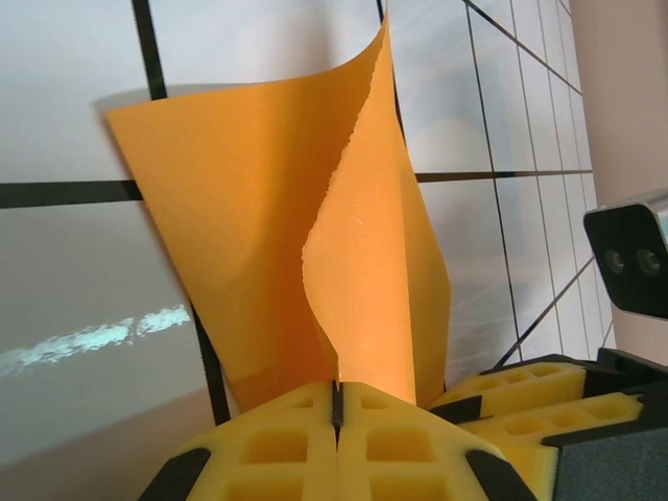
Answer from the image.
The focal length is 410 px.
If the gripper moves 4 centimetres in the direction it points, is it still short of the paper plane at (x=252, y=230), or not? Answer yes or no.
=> No
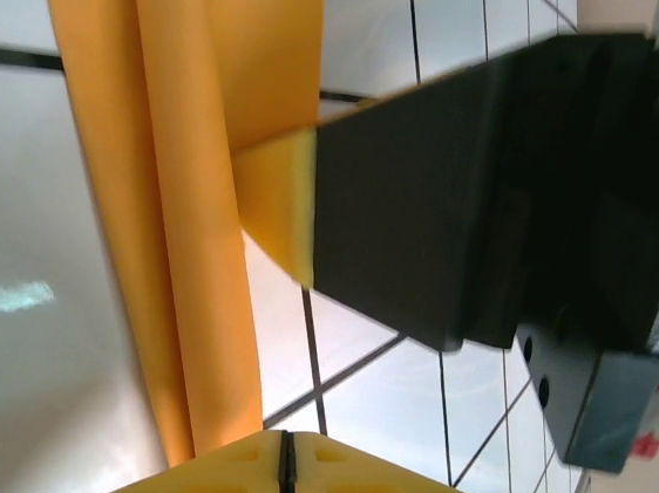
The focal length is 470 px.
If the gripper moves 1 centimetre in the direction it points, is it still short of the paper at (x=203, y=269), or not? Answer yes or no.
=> Yes
